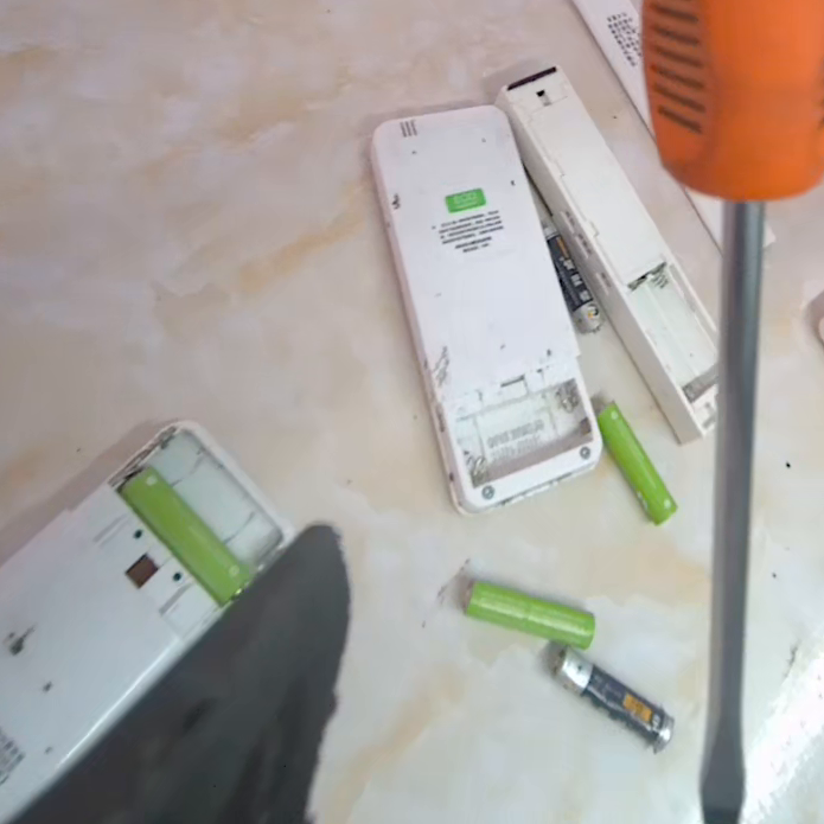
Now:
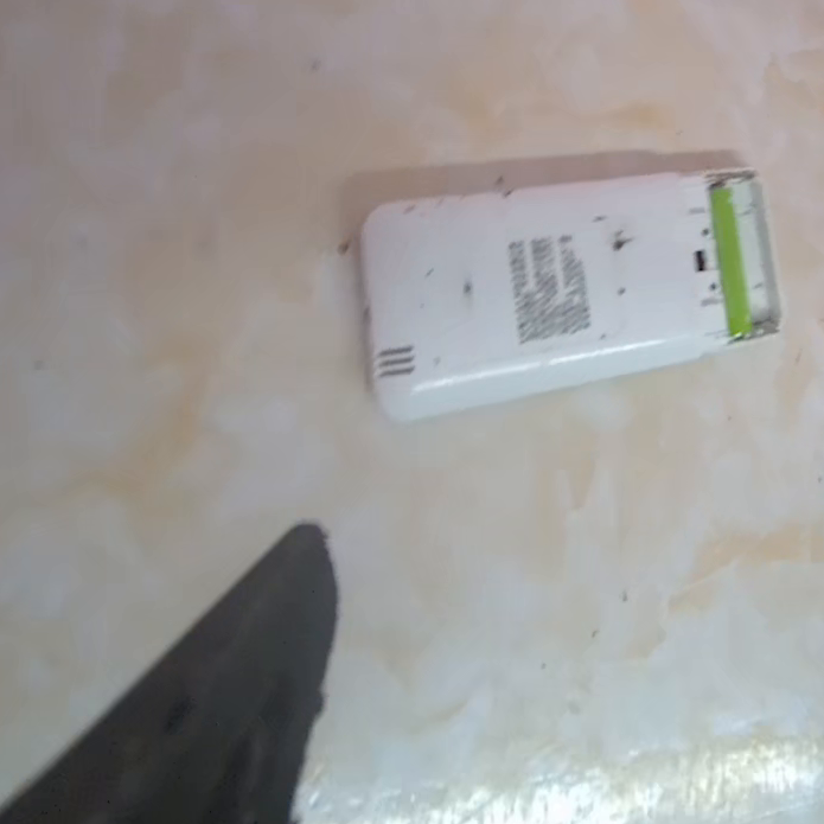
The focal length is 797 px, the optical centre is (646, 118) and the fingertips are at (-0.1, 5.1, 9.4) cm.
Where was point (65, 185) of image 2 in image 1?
out of view
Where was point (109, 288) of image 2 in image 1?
out of view
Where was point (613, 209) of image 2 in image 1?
out of view
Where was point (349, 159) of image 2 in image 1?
out of view
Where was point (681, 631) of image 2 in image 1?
out of view
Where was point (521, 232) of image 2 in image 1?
out of view
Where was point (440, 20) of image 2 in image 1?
out of view
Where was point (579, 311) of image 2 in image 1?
[0, 753]
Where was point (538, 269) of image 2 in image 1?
out of view
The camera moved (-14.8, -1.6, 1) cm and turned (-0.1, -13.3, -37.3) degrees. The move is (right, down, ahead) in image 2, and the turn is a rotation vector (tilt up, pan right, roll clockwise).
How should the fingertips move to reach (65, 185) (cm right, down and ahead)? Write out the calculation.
Match in image 1: out of view, so can't triangulate
Depth by eye ≈ 19.7 cm
Right of the camera = (x − centre x) × depth ÷ focal length = (65 − 646) × 19.7 ÷ 797 = -14.4 cm
Down from the camera = (y − centre y) × depth ÷ focal length = (185 − 118) × 19.7 ÷ 797 = 1.7 cm
Offset = (right, down, depth) − fingertips = (-14.4, 1.7, 19.7) − (-0.1, 5.1, 9.4) = (-14.3, -3.4, 10.3) cm
Between the fingers? no
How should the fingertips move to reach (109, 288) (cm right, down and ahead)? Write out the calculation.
Match in image 1: out of view, so can't triangulate
Depth by eye ≈ 19.6 cm
Right of the camera ≈ -13.2 cm
Down from the camera ≈ 3.9 cm
Offset = (right, down, depth) − fingertips = (-13.2, 3.9, 19.6) − (-0.1, 5.1, 9.4) = (-13.1, -1.2, 10.2) cm
Between the fingers? no
